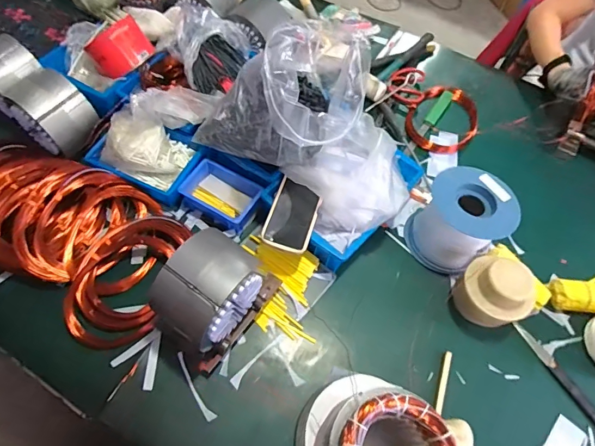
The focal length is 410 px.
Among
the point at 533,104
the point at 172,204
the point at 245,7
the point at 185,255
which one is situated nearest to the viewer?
the point at 185,255

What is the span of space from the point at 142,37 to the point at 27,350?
0.69 meters

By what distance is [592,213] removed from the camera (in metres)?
0.96

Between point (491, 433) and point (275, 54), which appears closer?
point (275, 54)

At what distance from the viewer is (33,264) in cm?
69.2

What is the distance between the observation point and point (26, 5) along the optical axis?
111.9 cm

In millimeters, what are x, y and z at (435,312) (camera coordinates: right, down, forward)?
(254, 166, 782)

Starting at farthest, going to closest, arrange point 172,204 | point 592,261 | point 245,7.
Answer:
point 245,7
point 592,261
point 172,204

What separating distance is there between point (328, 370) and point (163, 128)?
558 mm

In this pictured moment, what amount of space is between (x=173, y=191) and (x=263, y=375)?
385 millimetres

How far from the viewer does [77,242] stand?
2.416 feet

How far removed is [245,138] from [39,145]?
0.47 m

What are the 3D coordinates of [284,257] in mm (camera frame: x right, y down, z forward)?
(-25, 66, 783)

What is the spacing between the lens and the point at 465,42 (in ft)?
7.73

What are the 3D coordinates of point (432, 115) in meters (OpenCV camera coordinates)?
(0.331, -0.267, 1.042)

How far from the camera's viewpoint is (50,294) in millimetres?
726

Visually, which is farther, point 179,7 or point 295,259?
point 179,7

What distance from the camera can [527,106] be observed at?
3.577ft

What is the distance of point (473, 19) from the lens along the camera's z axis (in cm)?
247.7

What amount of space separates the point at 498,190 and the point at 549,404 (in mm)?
369

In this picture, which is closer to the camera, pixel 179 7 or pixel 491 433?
pixel 491 433

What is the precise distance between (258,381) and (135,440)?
21.4 centimetres

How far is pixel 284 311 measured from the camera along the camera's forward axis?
746mm
